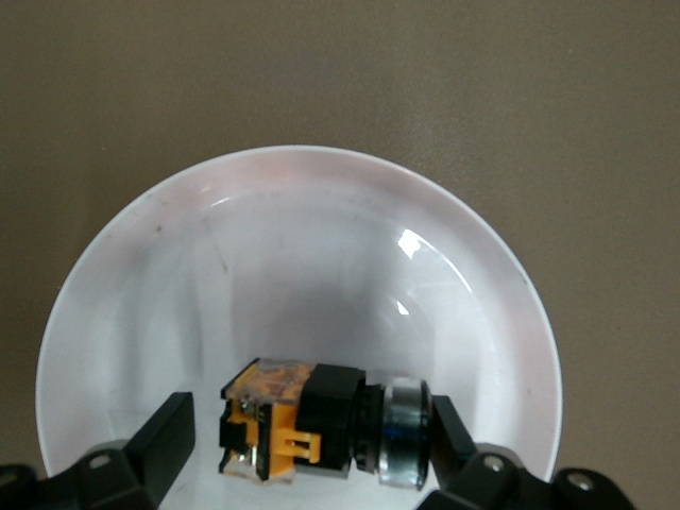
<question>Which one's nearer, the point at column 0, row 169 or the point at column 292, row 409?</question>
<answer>point at column 292, row 409</answer>
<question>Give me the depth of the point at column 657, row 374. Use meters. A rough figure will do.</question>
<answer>0.17</answer>
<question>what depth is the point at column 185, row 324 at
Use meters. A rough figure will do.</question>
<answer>0.16</answer>
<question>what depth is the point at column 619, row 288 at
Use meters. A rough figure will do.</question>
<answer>0.16</answer>
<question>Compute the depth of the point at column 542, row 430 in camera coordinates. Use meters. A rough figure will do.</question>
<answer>0.15</answer>
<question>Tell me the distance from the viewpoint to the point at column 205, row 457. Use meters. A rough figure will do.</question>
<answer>0.17</answer>
